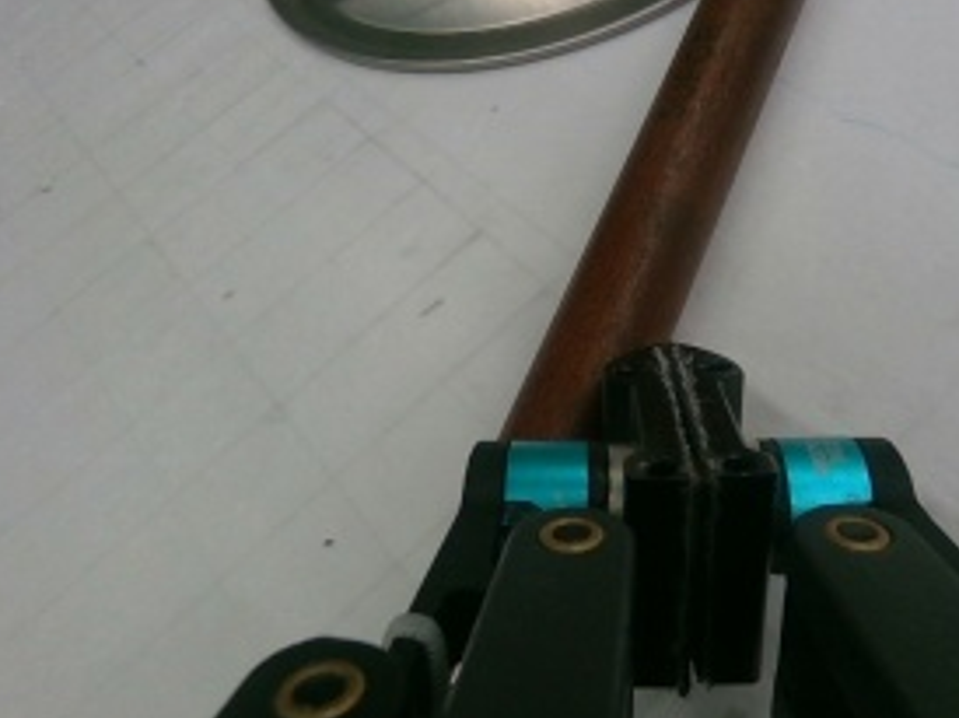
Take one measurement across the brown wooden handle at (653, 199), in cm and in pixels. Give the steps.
Real size ≈ 1.4 cm
Endpoints: (616, 182), (711, 226)
Size in the image = √((711 - 616)² + (226 - 182)²) = 105 px
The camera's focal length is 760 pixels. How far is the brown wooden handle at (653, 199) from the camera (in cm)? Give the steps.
Distance = focal length × real size / size in the image = 760 × 1.4 / 105 = 10.1 cm
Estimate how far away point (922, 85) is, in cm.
13.3
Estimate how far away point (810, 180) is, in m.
0.129
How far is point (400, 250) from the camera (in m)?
0.142
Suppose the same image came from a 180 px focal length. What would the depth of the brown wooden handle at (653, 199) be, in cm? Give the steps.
Distance = focal length × real size / size in the image = 180 × 1.4 / 105 = 2.4 cm
